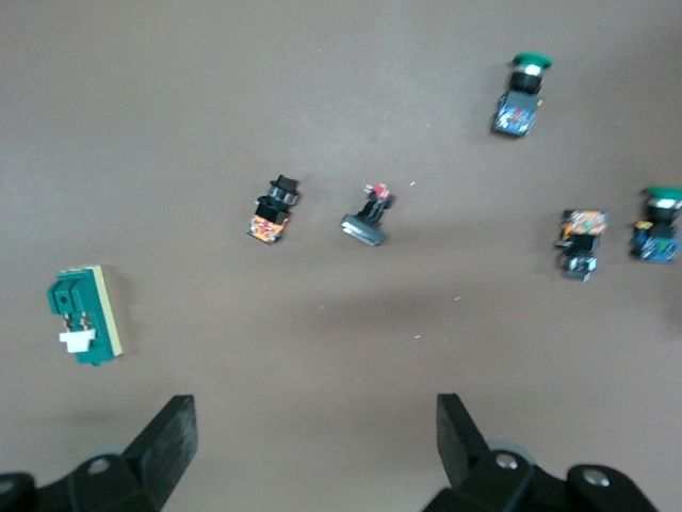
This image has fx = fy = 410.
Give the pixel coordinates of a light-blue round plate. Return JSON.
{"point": null}
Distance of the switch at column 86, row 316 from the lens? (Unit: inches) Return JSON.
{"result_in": 19.5}
